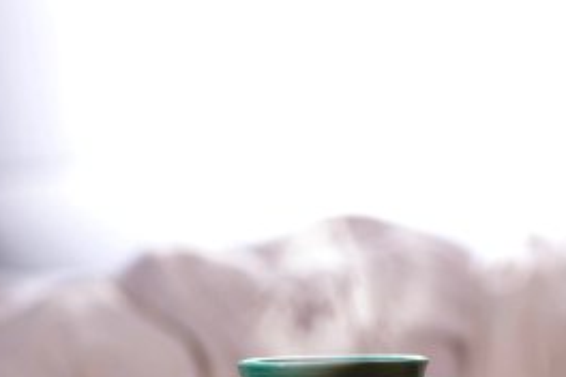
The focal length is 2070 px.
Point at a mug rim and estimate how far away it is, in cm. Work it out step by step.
Location: (324, 363)
Opposite edges: (239, 367), (427, 360)
Apparent span = √((427 - 239)² + (367 - 360)²) = 188 px
Physical span ≈ 9.3 cm
Distance from the camera = focal length · physical span / apparent span = 2070 · 9.3 / 188 = 102.4 cm
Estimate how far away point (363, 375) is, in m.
1.017
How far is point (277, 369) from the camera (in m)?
1.024
